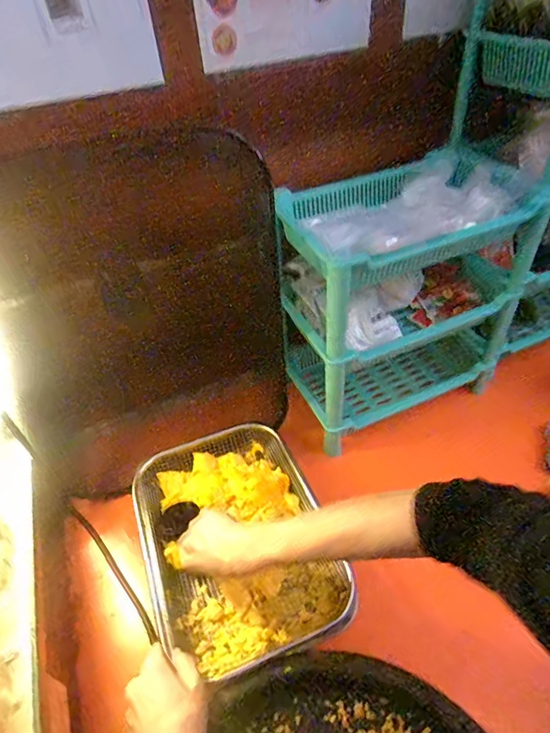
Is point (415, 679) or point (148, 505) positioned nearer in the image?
point (415, 679)

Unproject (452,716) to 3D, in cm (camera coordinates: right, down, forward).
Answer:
(16.1, 31.8, 40.7)

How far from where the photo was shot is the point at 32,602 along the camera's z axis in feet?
1.431

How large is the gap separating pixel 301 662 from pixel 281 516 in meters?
0.167

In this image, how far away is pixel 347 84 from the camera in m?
0.551

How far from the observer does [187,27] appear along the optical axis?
1.565 feet

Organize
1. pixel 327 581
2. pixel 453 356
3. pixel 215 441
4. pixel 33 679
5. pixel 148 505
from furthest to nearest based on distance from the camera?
pixel 453 356 → pixel 215 441 → pixel 148 505 → pixel 327 581 → pixel 33 679

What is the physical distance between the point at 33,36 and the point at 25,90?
50 millimetres

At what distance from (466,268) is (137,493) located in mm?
560

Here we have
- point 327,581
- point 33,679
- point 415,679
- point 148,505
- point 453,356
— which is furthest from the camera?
point 453,356

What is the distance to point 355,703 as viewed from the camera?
43.0 cm

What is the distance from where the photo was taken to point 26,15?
1.390ft

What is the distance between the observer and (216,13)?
47.1 centimetres

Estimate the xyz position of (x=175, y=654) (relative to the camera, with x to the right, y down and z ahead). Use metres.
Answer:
(-0.098, 0.286, 0.445)

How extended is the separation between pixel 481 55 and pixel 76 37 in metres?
0.493

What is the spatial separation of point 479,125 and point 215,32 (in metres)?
0.386

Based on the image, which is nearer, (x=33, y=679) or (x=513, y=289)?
(x=33, y=679)

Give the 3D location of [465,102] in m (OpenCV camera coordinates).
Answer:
(0.273, -0.378, 0.642)

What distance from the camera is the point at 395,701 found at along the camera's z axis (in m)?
0.424

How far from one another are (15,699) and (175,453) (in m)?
0.312

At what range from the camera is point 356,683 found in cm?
43.8

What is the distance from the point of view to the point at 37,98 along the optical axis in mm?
467

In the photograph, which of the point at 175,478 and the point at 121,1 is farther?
the point at 175,478
